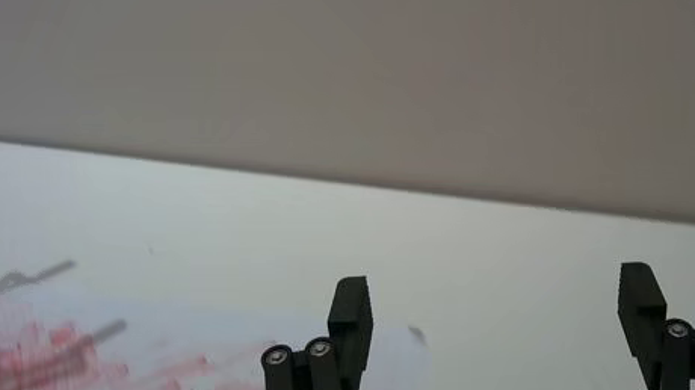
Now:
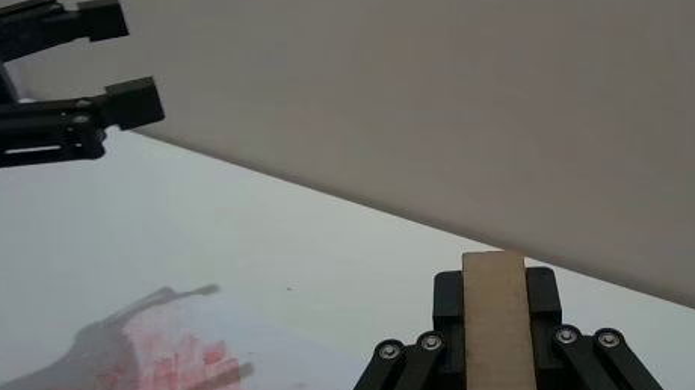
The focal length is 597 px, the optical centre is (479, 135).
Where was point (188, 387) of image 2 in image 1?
[37, 368]
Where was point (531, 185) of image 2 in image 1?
[364, 135]
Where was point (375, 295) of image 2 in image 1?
[227, 255]
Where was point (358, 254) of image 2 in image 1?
[205, 223]
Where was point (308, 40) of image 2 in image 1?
[124, 21]
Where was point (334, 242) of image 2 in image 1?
[178, 216]
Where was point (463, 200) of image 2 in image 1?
[303, 160]
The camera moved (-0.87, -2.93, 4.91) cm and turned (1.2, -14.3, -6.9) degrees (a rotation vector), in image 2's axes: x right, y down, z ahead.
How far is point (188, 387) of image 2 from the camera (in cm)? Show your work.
Same point in image 1: (37, 368)
Lens distortion: small
With the camera's turn undone = (37, 368) rotated by (-1.2, 14.3, 6.9) degrees = (212, 310)
Shift in y = 310 - 387 = -77 px
Pixels from centre = 310 - 135 = 175 px
Depth = (focal length × move down - pixels from centre × move ahead) / shift = (597 × (-2.93) - 175 × 4.91) / (-77) = (-1749.21 - 859.25) / (-77) = -2608.46 / (-77) = 33.9 cm
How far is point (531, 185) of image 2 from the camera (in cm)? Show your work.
Same point in image 1: (364, 135)
Lens distortion: small
With the camera's turn undone = (364, 135) rotated by (-1.2, 14.3, 6.9) degrees = (514, 143)
Shift in y = 143 - 185 = -42 px
Pixels from centre = 143 - 135 = 8 px
Depth = (focal length × move down - pixels from centre × move ahead) / shift = (597 × (-2.93) - 8 × 4.91) / (-42) = (-1749.21 - 39.28) / (-42) = -1788.49 / (-42) = 42.6 cm
